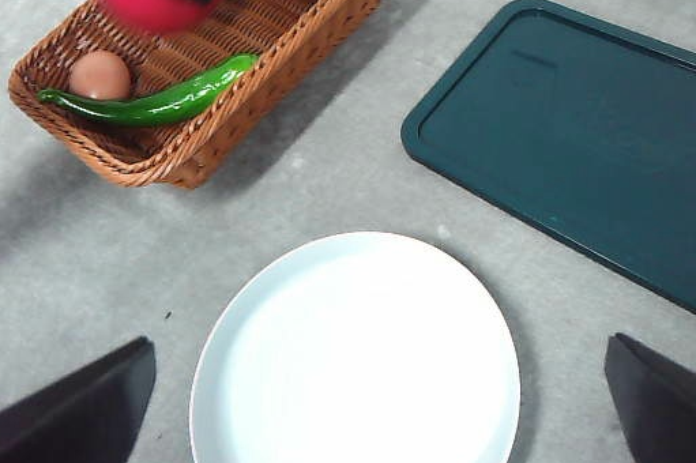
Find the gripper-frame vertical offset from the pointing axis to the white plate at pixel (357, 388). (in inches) 5.9 inches down
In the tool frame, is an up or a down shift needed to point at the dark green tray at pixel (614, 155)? down
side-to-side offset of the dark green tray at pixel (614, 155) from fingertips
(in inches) 5.8 inches right
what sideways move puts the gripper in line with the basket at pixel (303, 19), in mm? 53 millimetres left
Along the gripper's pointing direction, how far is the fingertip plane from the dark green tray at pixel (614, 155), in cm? 27.0 centimetres
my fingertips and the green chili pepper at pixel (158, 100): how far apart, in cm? 38.6 centimetres
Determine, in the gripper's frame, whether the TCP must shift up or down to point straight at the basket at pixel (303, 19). up
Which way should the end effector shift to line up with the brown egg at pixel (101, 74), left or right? left
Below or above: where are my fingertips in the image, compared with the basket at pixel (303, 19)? below
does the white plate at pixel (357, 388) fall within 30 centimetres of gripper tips yep
